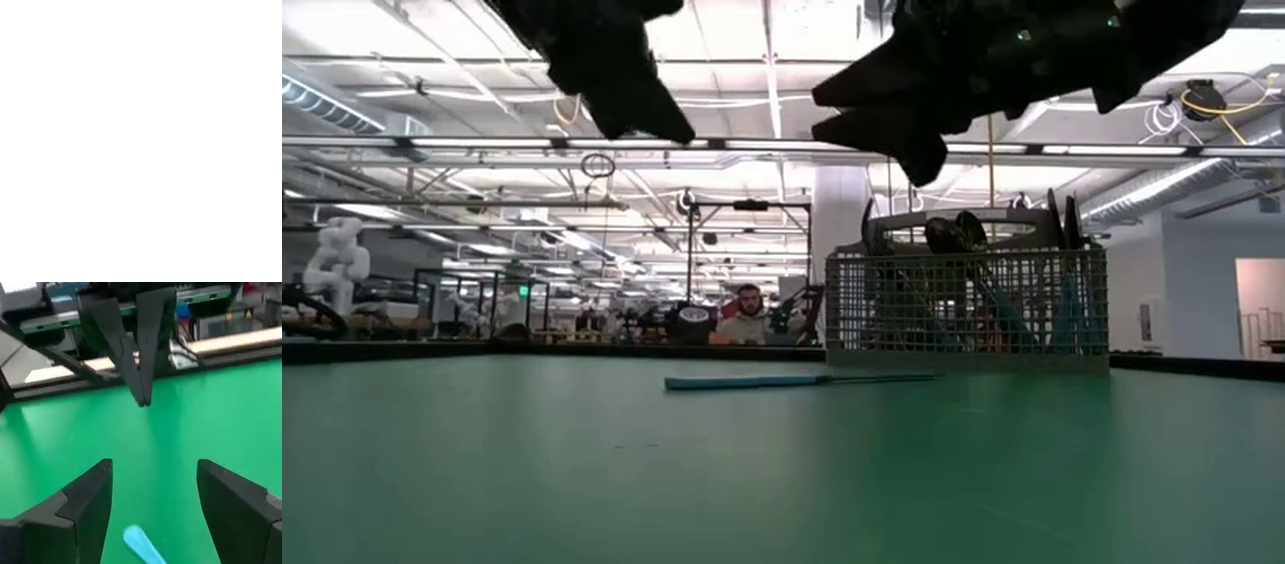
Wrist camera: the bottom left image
From the tips of the fingers, how far forward along the approach axis is the blue handle at pixel (x=142, y=544)?
106 millimeters
